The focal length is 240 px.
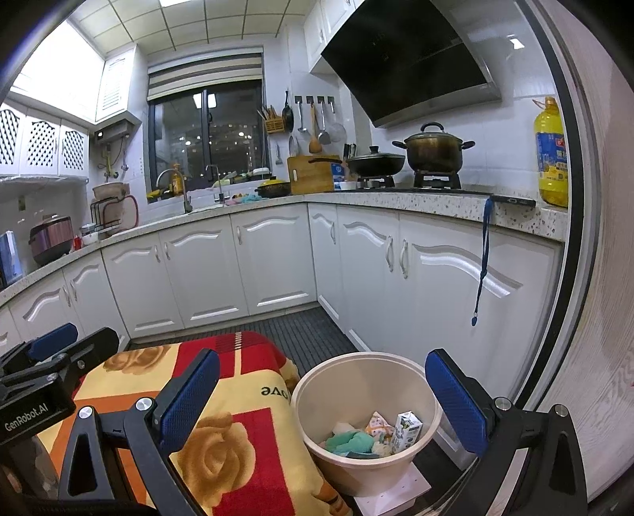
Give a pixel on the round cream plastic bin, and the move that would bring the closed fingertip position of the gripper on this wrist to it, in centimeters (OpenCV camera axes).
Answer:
[317,380], offset (-0.4, 16.2, 34.0)

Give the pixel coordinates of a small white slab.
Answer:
[396,495]

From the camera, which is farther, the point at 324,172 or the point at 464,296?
the point at 324,172

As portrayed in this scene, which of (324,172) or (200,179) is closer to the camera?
(324,172)

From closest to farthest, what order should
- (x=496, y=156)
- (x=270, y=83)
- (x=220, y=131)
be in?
(x=496, y=156) < (x=270, y=83) < (x=220, y=131)

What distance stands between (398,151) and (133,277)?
1833 mm

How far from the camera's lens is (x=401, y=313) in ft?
2.33

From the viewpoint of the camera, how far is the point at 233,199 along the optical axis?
150.8 cm

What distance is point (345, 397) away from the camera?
521 millimetres

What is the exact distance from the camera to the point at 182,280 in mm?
1339

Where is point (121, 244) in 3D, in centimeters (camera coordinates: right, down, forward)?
(-121.0, -22.9, 112.5)

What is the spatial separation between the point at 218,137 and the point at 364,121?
1.22m

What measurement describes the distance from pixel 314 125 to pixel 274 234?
89.0 centimetres

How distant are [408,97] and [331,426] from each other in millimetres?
1406

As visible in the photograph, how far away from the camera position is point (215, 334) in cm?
145.6

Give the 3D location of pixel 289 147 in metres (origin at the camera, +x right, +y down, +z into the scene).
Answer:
(-0.239, -1.080, 1.755)

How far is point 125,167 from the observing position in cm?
136.6

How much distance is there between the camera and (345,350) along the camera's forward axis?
1208 millimetres

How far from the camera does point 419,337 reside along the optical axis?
64.5cm
